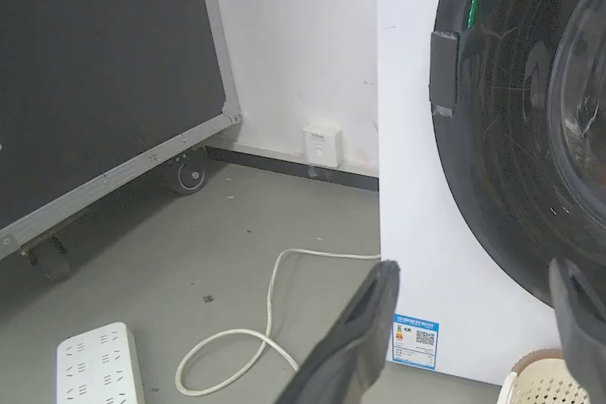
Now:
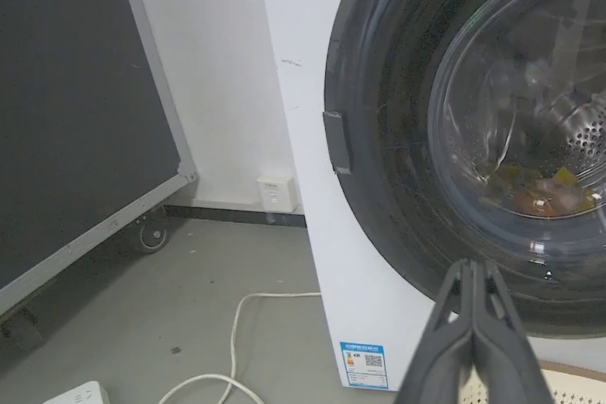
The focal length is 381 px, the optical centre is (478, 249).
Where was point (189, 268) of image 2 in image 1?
[226, 214]
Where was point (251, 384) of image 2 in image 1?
[285, 345]
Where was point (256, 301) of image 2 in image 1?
[295, 257]
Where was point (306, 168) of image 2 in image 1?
[391, 106]
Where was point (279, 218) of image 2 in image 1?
[322, 173]
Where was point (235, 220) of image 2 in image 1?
[276, 170]
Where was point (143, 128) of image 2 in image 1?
[192, 60]
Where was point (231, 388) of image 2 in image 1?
[265, 346]
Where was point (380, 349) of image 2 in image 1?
[435, 326]
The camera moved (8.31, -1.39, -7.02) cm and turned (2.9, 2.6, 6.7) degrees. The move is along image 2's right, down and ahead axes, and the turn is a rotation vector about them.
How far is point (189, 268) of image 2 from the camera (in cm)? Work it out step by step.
Match in image 1: (226, 214)
Lens distortion: too large to triangulate
Depth ≈ 96.6 cm
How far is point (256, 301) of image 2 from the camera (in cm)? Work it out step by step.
Match in image 1: (295, 257)
Lens distortion: small
Without the rotation = (295, 257) rotated by (-2.9, -2.6, -6.7) degrees = (276, 300)
Shift in x = 276 - 256 = 20 px
Pixels from centre = 276 - 478 = -202 px
Depth = (focal length × move right - pixels from centre × move ahead) / shift = (381 × 8.31 - (-202) × (-7.02)) / 20 = (3166.11 - 1418.04) / 20 = 1748.07 / 20 = 87.4 cm
